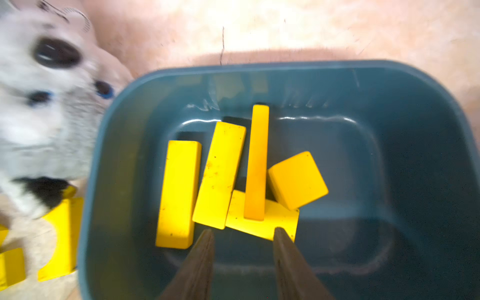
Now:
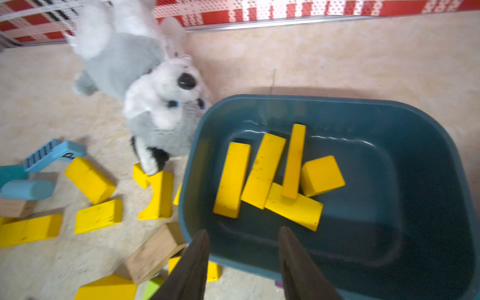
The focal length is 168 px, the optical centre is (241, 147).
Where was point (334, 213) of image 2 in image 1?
[314, 215]
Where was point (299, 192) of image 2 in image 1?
[268, 198]
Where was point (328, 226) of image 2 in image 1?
[307, 233]
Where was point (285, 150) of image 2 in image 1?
[246, 142]
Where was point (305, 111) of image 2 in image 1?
[267, 85]
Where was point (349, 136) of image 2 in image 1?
[325, 113]
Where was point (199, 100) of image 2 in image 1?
[99, 84]
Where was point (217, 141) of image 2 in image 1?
[150, 141]
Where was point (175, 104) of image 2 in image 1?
[47, 98]
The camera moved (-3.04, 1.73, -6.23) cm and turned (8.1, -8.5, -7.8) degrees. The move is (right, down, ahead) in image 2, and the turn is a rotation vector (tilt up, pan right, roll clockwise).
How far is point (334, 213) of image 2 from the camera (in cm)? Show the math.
Same point in image 1: (314, 215)
Lens distortion: small
With the camera's turn undone = (314, 215) rotated by (-8.1, 8.5, 7.8) degrees = (340, 265)
Parallax in y = 265 − 213 = 52 px
Pixels from centre = 265 − 147 = 118 px
Depth = (focal length × move down − pixels from centre × move ahead) / parallax = (168 × 1.73 − 118 × (-6.23)) / 52 = (290.64 − (-735.14)) / 52 = 1025.78 / 52 = 19.7 cm
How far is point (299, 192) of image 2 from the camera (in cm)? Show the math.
Same point in image 1: (268, 198)
Lens distortion: small
With the camera's turn undone = (268, 198) rotated by (-8.1, 8.5, 7.8) degrees = (287, 233)
Parallax in y = 233 − 192 = 41 px
Pixels from centre = 233 − 147 = 86 px
Depth = (focal length × move down − pixels from centre × move ahead) / parallax = (168 × 1.73 − 86 × (-6.23)) / 41 = (290.64 − (-535.78)) / 41 = 826.42 / 41 = 20.2 cm
